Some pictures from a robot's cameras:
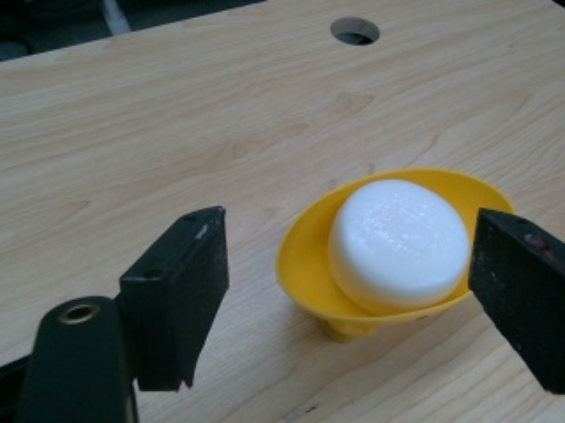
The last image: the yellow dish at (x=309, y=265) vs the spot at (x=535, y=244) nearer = The spot at (x=535, y=244).
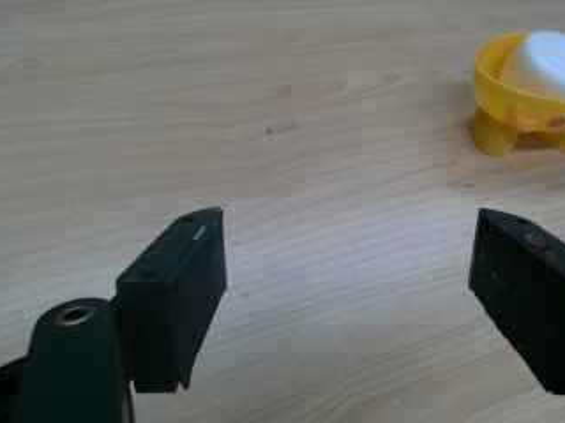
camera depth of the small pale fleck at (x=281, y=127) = 10 in.
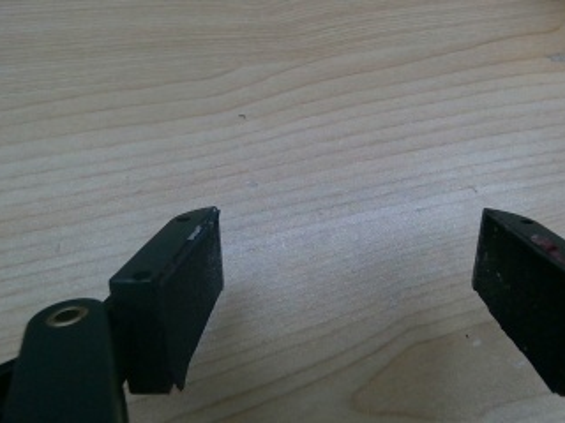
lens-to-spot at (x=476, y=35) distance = 7 in.
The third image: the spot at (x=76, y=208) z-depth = 5 in.
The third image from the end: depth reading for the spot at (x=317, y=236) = 8 in.
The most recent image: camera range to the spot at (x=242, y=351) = 4 in.
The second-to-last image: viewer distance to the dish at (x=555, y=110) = 8 in.
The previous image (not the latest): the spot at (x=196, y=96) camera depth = 11 in.
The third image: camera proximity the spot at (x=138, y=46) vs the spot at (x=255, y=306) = The spot at (x=255, y=306).
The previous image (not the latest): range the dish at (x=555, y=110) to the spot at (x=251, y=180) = 7 in.
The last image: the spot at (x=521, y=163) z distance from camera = 5 in.
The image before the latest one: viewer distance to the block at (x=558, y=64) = 9 in.
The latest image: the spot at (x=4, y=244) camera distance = 5 in.
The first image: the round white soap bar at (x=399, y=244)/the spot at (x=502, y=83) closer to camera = The round white soap bar at (x=399, y=244).
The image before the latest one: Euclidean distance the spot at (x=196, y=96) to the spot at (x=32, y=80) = 4 in.
